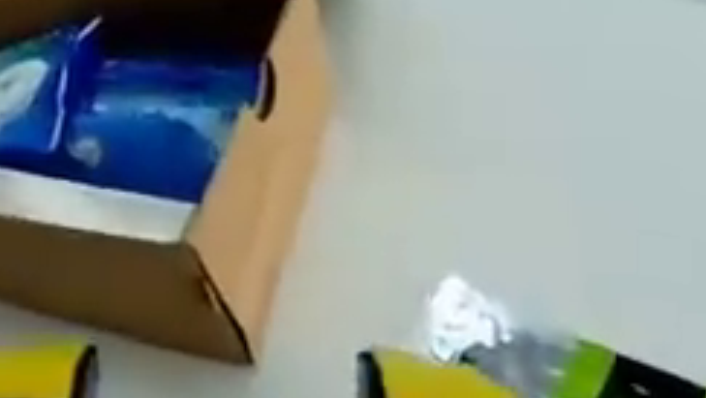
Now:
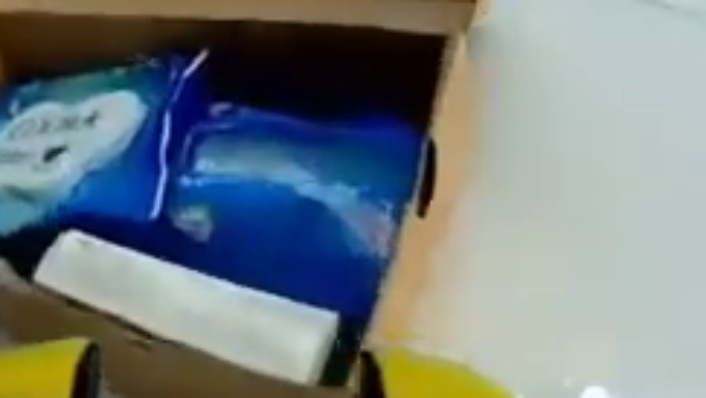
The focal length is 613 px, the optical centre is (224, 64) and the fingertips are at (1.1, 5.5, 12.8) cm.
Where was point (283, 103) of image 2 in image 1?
[163, 54]
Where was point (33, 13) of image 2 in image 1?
out of view
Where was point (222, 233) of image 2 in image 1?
[109, 158]
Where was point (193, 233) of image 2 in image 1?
[85, 160]
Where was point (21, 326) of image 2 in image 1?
out of view
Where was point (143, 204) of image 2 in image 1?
[44, 139]
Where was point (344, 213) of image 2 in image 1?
[208, 132]
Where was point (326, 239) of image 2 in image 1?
[193, 153]
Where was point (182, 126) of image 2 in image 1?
[78, 77]
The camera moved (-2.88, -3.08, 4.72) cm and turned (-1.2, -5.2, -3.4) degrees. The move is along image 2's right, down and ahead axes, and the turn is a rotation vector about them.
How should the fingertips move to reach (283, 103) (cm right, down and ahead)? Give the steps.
Match in image 1: (163, 54)
Lens distortion: small
Without the rotation = (163, 54) rotated by (1.2, 5.2, 3.4) degrees = (220, 39)
Disparity in y = 39 - 103 = -64 px
Pixels from centre = 39 - 64 = -25 px
Depth = (focal length * move down - pixels from centre * move ahead) / disparity = (613 * (-3.08) - (-25) * 4.72) / (-64) = (-1888.04 - (-118)) / (-64) = -1770.04 / (-64) = 27.7 cm
Right of the camera = (x - centre x) * depth / focal length = (283 - 224) * 27.7 / 613 = 2.7 cm
Down from the camera = (y - centre y) * depth / focal length = (103 - 64) * 27.7 / 613 = 1.8 cm
Offset = (right, down, depth) - fingertips = (2.7, 1.8, 27.7) - (1.1, 5.5, 12.8) = (1.6, -3.7, 14.9) cm
Between the fingers? no
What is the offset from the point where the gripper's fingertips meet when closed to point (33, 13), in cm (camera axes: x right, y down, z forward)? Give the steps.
Match in image 1: out of view, so can't triangulate
Depth by eye: about 34.8 cm
Right of the camera: about -11.2 cm
Down from the camera: about -3.1 cm
Offset = (right, down, depth) - fingertips = (-11.2, -3.1, 34.8) - (1.1, 5.5, 12.8) = (-12.3, -8.6, 22.0) cm
Between the fingers? no
